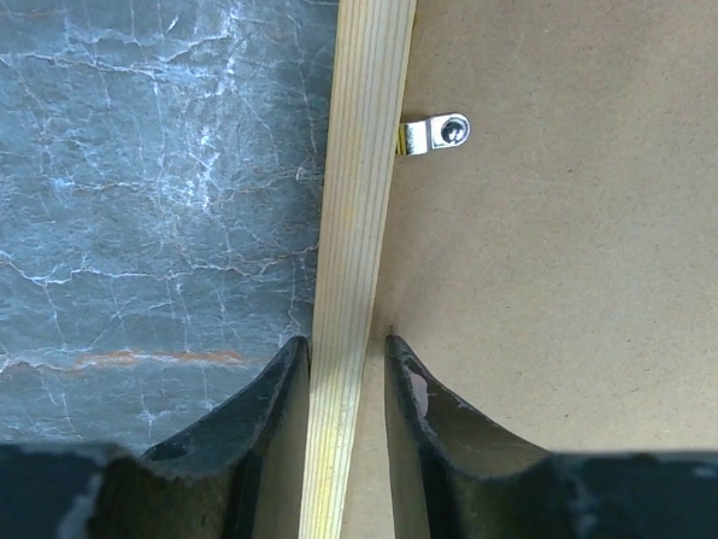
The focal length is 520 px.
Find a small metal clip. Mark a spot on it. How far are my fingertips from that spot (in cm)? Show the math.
Where the fingertips would meet: pixel (346, 350), depth ~ 14.9 cm
Small metal clip: pixel (435, 133), depth ~ 12.7 cm
Ahead = object depth - fingertip depth = 12.7 - 14.9 = -2.2 cm
Right of the fingertips ~ 2.2 cm
Down from the fingertips ~ -5.6 cm
Total distance = sqrt(ahead**2 + right**2 + down**2) = sqrt((-2.2)**2 + 2.2**2 + (-5.6)**2) = 6.4 cm
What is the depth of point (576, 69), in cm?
12.1
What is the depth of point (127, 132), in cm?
13.0
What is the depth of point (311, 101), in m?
0.13
